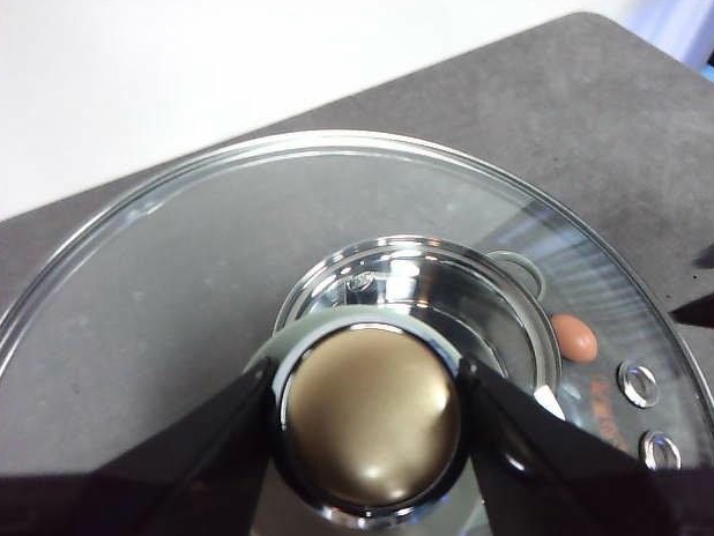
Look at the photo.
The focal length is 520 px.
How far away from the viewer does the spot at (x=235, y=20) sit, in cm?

Approx. 63.6 centimeters

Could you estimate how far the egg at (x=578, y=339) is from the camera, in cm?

Approx. 53.2 centimeters

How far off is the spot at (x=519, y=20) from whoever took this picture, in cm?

Approx. 91.6 centimeters

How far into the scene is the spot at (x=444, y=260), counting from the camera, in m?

Approx. 0.486 meters

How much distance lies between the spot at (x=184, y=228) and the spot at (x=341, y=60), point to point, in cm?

Approx. 33.8 centimeters

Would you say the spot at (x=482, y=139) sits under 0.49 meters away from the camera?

No

